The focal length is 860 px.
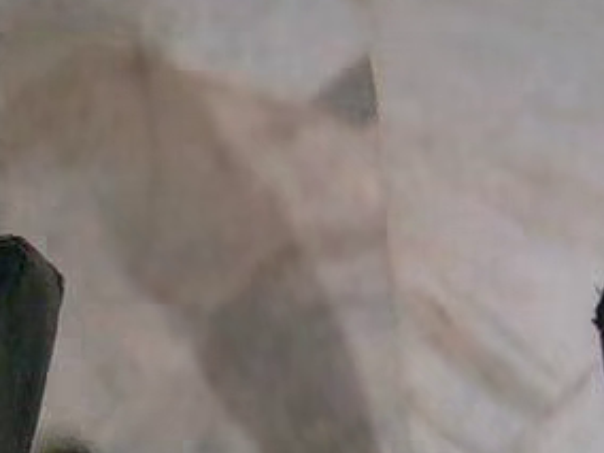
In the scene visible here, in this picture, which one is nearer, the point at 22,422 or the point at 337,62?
the point at 22,422

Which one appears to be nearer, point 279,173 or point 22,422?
point 22,422

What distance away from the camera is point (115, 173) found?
2.260 ft

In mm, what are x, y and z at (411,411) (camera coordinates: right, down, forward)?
(79, 135, 632)

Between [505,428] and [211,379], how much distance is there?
217mm

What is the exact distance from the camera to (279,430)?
0.640 m

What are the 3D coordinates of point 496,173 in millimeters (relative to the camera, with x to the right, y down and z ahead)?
(143, -38, 653)

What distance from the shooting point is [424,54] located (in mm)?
672

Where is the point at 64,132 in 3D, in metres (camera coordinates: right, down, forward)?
(-0.193, -0.075, 0.701)

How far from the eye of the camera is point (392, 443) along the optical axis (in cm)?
62.9

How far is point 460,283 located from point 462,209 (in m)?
0.055

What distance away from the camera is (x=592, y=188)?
64.5 cm

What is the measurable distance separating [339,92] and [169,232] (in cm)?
17.0

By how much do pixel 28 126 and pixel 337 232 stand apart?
0.270 m

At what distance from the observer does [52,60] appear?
0.714m

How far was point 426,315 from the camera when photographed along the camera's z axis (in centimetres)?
64.2

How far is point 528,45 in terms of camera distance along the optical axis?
0.665 metres

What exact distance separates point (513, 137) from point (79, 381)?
14.94 inches

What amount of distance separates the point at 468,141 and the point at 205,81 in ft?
0.689

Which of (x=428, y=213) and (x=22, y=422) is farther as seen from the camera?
(x=428, y=213)

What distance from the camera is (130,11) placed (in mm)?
711
